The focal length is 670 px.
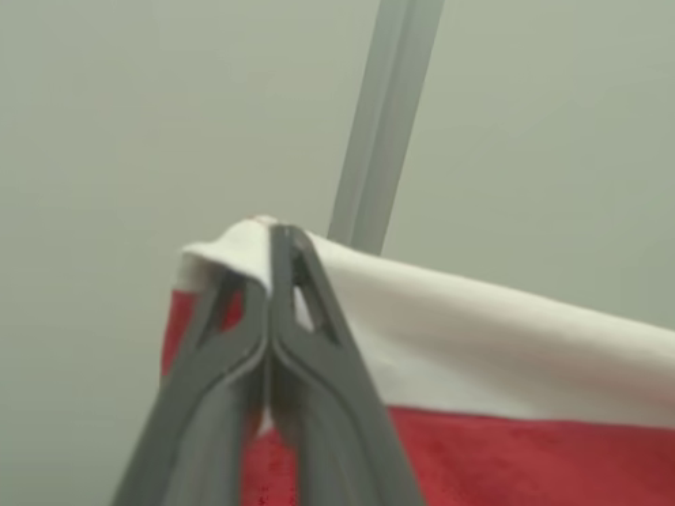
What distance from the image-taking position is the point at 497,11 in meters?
0.58

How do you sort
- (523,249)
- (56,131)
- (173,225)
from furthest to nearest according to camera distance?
1. (523,249)
2. (173,225)
3. (56,131)

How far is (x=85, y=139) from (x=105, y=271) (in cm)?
12.0

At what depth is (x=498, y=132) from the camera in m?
0.62

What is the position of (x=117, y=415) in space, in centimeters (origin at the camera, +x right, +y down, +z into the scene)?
(-20.9, 15.7, 62.3)

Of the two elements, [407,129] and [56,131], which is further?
[407,129]

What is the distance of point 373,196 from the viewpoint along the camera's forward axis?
603 millimetres

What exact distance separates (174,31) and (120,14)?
4.5 cm

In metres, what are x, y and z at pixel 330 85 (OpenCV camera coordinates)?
(-0.006, -0.151, 0.590)

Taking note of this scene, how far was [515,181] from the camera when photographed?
2.128 feet

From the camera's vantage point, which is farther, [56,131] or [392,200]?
[392,200]

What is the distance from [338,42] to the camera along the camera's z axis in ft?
1.90

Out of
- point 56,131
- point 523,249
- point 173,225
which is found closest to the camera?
point 56,131

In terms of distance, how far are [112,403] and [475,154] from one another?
41.1 centimetres

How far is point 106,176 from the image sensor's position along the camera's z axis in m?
0.53

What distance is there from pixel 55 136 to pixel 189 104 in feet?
0.37

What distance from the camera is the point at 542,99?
629 millimetres

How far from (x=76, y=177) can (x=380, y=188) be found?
10.37 inches

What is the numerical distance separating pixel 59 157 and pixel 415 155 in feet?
1.01

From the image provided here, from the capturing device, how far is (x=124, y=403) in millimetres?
621

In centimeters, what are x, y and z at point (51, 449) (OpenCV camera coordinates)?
(-26.6, 18.5, 59.9)

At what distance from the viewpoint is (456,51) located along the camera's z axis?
58.2 cm
